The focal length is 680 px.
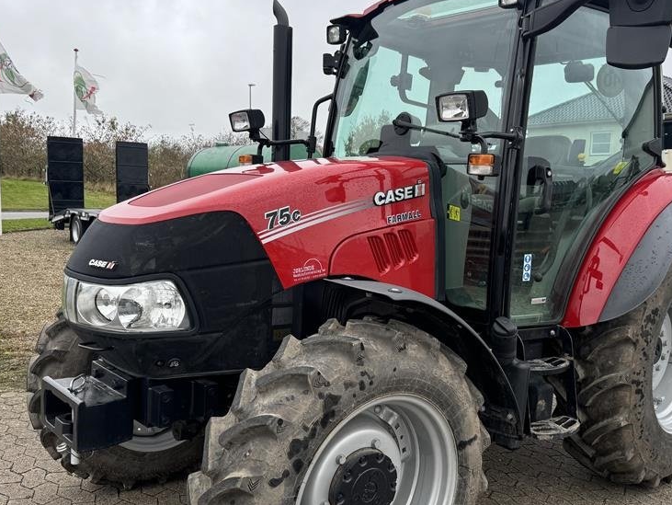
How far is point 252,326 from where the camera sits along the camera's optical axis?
99.7 inches

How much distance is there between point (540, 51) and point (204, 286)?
5.85ft

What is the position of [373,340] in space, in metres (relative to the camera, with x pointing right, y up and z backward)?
(0.13, -0.30, -2.31)

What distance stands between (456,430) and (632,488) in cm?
160

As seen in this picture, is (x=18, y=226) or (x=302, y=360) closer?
(x=302, y=360)

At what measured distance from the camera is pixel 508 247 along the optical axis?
2.86m

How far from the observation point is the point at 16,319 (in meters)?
7.59

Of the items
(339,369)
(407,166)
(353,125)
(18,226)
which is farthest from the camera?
(18,226)

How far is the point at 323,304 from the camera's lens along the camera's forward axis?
2.68 metres

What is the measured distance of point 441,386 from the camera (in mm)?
2387

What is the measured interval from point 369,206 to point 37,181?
37927 millimetres

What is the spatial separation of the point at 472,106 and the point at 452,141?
1.88ft

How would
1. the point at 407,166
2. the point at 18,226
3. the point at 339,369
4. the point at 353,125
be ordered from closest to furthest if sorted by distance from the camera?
the point at 339,369, the point at 407,166, the point at 353,125, the point at 18,226

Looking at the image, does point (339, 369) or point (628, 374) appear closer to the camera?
point (339, 369)

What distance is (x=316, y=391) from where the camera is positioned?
2104mm

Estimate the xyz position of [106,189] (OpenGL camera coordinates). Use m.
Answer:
(-10.95, 2.98, -33.65)

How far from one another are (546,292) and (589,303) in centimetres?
20

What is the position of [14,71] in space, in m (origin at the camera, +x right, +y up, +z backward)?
(-7.37, 4.16, -16.40)

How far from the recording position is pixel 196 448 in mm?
3505

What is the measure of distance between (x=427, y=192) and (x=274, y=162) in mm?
750

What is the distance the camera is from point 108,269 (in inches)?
94.4

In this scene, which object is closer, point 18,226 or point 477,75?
point 477,75

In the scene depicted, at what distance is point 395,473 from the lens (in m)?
2.38
